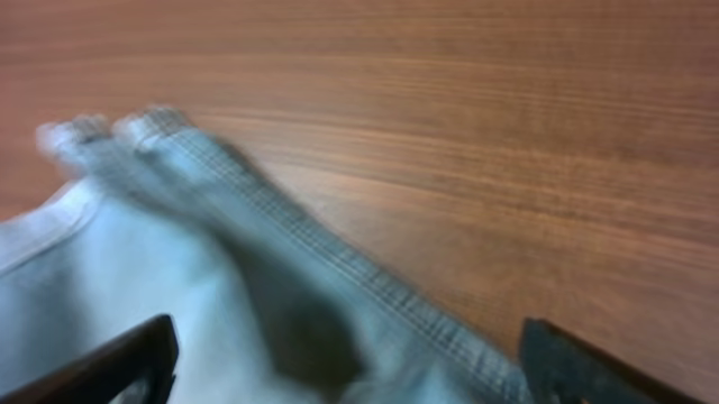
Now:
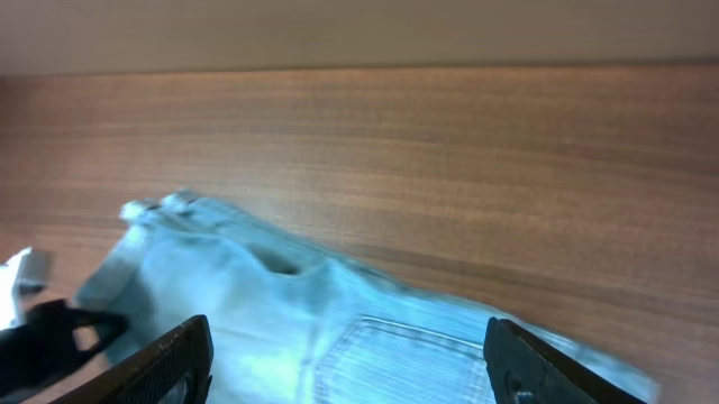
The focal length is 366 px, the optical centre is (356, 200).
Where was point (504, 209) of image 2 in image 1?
[697, 231]
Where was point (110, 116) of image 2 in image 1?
[17, 33]
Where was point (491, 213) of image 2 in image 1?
[656, 239]
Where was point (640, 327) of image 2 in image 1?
out of view
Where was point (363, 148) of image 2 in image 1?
[365, 78]
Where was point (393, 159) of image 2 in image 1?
[423, 101]
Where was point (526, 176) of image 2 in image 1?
out of view
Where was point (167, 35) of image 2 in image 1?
out of view
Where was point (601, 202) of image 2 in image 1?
out of view
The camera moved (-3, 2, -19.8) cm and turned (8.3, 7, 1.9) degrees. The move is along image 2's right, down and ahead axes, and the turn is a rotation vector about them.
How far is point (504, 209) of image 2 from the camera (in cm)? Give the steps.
In image 1: (697, 231)
Lens distortion: small
Without the rotation = (697, 231) rotated by (-8.3, -7, -1.9) degrees = (629, 270)
Shift in x = 629 − 504 = 125 px
Pixels from centre = 629 − 356 = 273 px
Depth = (focal length × move right − pixels from centre × move ahead) ÷ shift = (366 × (-3) − 273 × (-19.8)) ÷ 125 = (-1098 − (-5405.4)) ÷ 125 = 4307.4 ÷ 125 = 34.5 cm
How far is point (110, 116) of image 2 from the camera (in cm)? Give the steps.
In image 1: (17, 33)
Lens distortion: small
Without the rotation = (17, 33) rotated by (-8.3, -7, -1.9) degrees = (-59, 89)
Shift in x = -59 − 110 = -169 px
Pixels from centre = -59 − 356 = -415 px
Depth = (focal length × move right − pixels from centre × move ahead) ÷ shift = (366 × (-3) − (-415) × (-19.8)) ÷ (-169) = (-1098 − 8217) ÷ (-169) = -9315 ÷ (-169) = 55.1 cm
